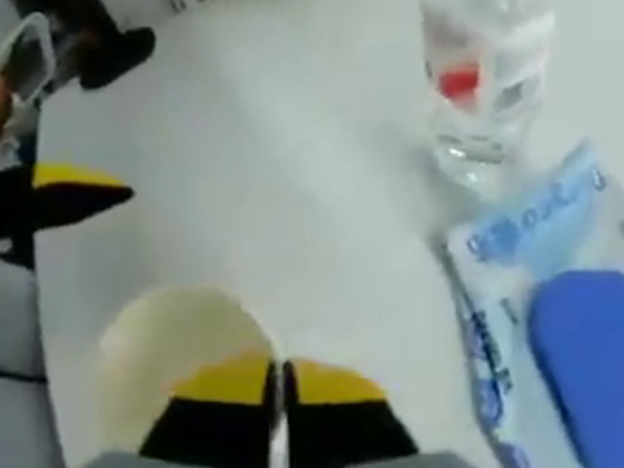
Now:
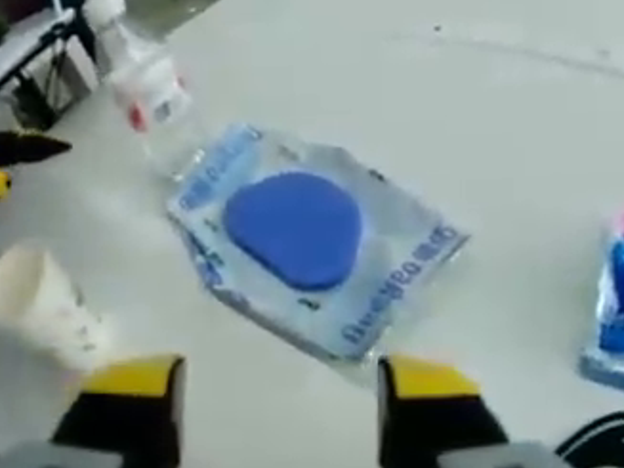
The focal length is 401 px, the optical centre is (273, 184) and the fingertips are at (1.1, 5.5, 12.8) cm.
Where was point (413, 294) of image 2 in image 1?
out of view
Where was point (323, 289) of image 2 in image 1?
out of view
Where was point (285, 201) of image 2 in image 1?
[616, 324]
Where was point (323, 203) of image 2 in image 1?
out of view
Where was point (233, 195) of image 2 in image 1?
[553, 276]
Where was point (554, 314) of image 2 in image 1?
out of view
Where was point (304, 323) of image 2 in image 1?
out of view
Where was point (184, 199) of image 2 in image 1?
[475, 239]
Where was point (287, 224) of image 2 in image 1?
[609, 365]
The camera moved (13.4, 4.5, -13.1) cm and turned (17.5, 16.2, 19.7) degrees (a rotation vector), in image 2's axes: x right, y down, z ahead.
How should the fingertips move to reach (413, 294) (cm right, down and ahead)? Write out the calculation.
Match in image 1: out of view, so can't triangulate
Depth ~ 19.0 cm
Right of the camera ~ 7.1 cm
Down from the camera ~ 5.6 cm
Offset = (right, down, depth) - fingertips = (7.1, 5.6, 19.0) - (1.1, 5.5, 12.8) = (6.0, 0.1, 6.2) cm
Is that point where the fingertips would close? no
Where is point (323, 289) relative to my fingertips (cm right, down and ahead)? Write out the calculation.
Match in image 1: out of view, so can't triangulate
Depth ~ 22.9 cm
Right of the camera ~ 2.9 cm
Down from the camera ~ 6.2 cm
Offset = (right, down, depth) - fingertips = (2.9, 6.2, 22.9) - (1.1, 5.5, 12.8) = (1.8, 0.7, 10.1) cm
Is that point where the fingertips would close? no
